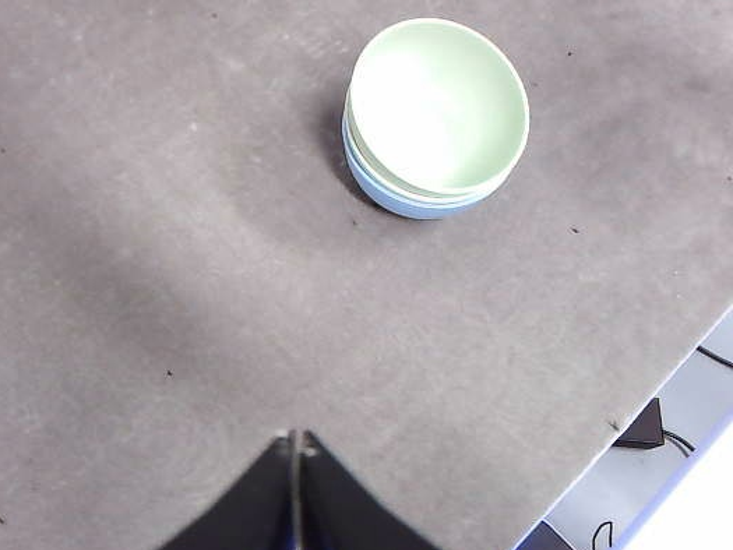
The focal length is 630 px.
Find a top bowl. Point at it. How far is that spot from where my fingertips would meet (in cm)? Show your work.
Where the fingertips would meet: pixel (295, 452), depth ≈ 13.3 cm
Top bowl: pixel (436, 97), depth ≈ 53.9 cm
Ahead = object depth - fingertip depth = 53.9 - 13.3 = 40.6 cm
Right of the fingertips ≈ 11.9 cm
Down from the fingertips ≈ -22.0 cm
Straight-line distance = √(ahead² + right² + down²) = √(40.6² + 11.9² + (-22.0)²) = 47.7 cm
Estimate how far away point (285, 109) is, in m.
0.562
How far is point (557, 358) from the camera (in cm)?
49.1
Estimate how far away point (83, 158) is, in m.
0.533
